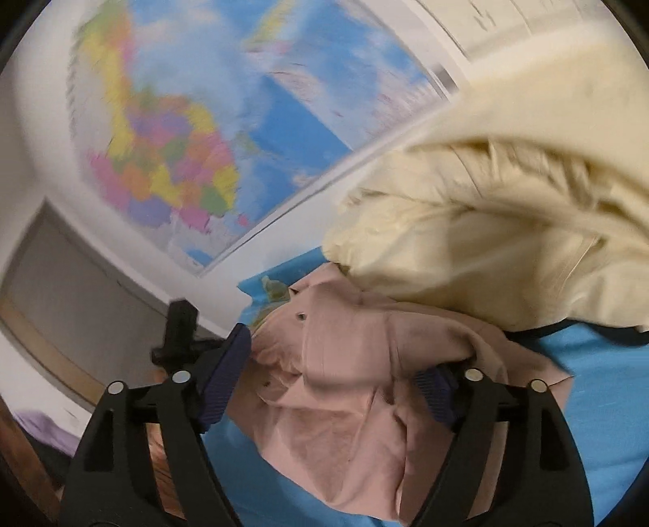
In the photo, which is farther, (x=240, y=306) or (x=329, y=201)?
(x=240, y=306)

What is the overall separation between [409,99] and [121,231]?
0.932 metres

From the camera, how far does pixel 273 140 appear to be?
255 mm

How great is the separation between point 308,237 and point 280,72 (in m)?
0.272

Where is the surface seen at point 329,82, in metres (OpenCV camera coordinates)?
(0.002, -0.166, 0.183)

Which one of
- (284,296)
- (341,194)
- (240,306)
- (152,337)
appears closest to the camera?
(341,194)

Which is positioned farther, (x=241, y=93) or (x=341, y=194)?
(x=341, y=194)

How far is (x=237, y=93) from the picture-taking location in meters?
0.212

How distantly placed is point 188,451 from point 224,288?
2.486 ft

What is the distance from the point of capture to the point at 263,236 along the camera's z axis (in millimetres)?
453

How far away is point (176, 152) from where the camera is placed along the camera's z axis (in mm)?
313

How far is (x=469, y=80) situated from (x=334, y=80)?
12.0 centimetres

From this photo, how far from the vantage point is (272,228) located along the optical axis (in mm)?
421

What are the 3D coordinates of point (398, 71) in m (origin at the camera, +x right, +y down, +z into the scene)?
(0.061, -0.165, 0.159)

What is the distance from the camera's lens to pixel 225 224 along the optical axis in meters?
0.453

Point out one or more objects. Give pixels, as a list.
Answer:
- wall map (195, 134)
- jacket (357, 365)
- cream garment (507, 227)
- grey door (61, 292)

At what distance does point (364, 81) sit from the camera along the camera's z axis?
175 millimetres

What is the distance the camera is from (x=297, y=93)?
197 mm
